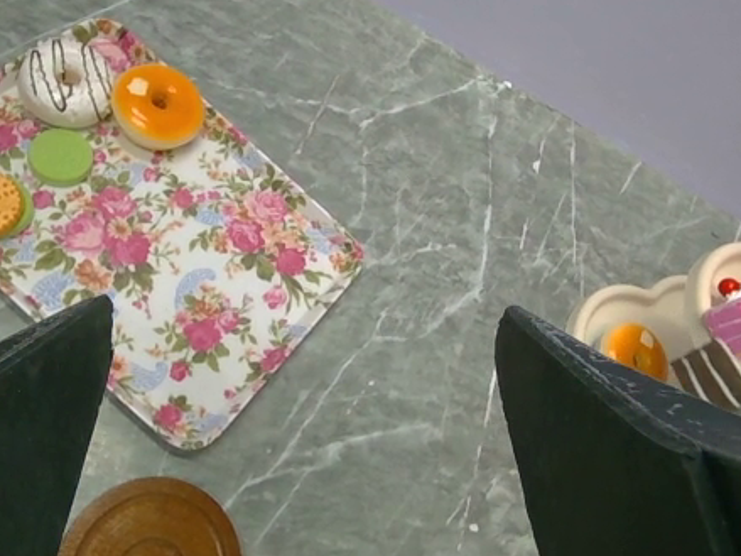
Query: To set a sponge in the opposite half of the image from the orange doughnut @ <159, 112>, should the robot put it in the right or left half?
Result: right
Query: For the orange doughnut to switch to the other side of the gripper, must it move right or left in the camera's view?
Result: right
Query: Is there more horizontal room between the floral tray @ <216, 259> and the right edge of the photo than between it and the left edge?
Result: yes
